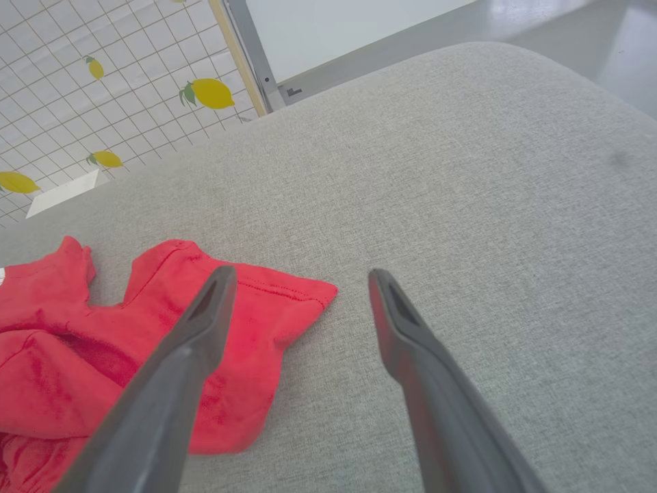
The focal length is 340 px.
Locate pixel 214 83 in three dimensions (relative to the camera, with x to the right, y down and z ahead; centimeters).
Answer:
(-26.9, -38.6, 77.1)

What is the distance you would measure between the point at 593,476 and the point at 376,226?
165 millimetres

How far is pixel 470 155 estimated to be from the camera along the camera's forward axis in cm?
27.1

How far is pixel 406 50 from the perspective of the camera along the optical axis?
101.2 cm

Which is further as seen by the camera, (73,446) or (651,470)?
(73,446)

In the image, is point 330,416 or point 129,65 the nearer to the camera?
point 330,416

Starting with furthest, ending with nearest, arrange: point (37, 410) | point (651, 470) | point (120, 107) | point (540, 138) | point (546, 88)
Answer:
point (120, 107), point (546, 88), point (540, 138), point (37, 410), point (651, 470)

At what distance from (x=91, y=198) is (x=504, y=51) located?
0.48 meters

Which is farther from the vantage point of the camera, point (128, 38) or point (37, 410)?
point (128, 38)

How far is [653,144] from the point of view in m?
0.25

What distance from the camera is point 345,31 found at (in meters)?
0.94

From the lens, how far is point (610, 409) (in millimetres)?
163

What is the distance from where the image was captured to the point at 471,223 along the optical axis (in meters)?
0.23

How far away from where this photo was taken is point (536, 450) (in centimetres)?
15.8

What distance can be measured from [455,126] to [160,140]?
0.78 metres

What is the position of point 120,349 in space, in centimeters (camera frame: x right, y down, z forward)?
(-12.3, 6.2, 18.7)

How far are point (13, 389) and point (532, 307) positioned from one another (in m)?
0.29

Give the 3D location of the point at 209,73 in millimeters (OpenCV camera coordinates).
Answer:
(-274, -401, 749)

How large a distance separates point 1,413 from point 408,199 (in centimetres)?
28.5

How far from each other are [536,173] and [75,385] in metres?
0.32

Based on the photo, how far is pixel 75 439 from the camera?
17.4cm

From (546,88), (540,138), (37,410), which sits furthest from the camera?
(546,88)

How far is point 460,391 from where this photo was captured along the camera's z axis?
0.07 meters
